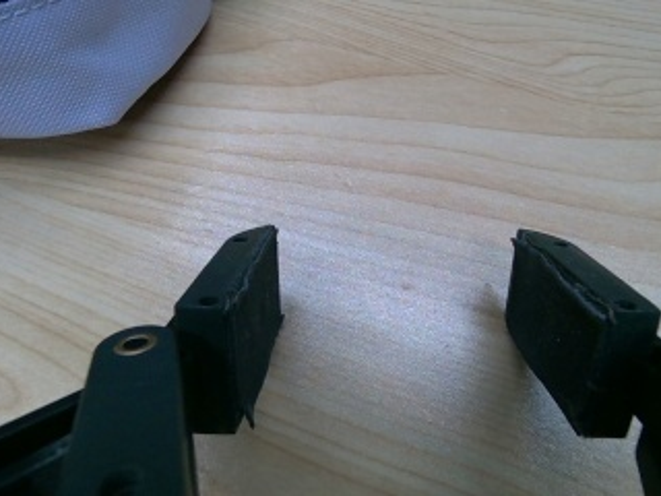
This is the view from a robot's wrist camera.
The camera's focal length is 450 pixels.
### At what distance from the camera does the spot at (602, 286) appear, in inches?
approximately 2.7 inches

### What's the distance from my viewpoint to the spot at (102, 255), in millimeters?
approximately 117 millimeters

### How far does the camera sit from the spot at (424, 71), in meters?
approximately 0.147 meters

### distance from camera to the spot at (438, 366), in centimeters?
approximately 9.8 centimeters

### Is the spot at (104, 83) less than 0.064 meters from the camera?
no

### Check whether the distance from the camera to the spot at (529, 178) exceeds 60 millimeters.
yes

